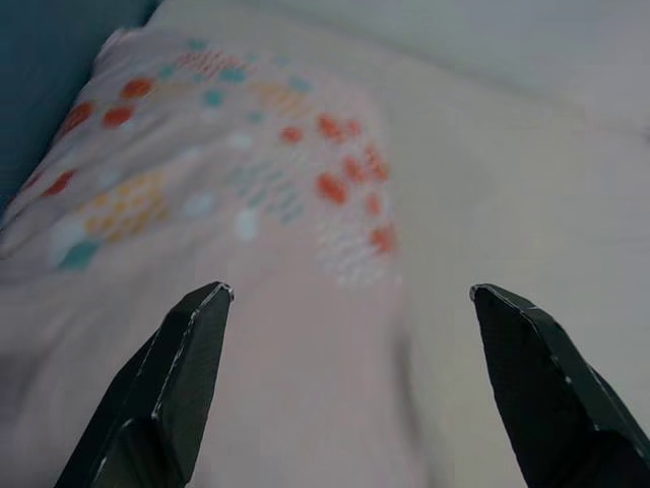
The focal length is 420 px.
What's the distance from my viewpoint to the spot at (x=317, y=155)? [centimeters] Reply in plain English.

From the viewpoint of this photo, the spot at (x=317, y=155) is 37.2 cm away.

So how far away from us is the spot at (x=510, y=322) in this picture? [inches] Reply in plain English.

The spot at (x=510, y=322) appears at a camera distance of 3.7 in.

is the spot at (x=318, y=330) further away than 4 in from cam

yep

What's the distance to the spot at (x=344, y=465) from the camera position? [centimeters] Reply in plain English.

Measured from the camera, the spot at (x=344, y=465) is 22.7 cm away.

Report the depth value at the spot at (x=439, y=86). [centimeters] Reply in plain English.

In this image, the depth of the spot at (x=439, y=86) is roughly 82.9 cm.

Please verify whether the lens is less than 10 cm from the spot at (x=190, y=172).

nope

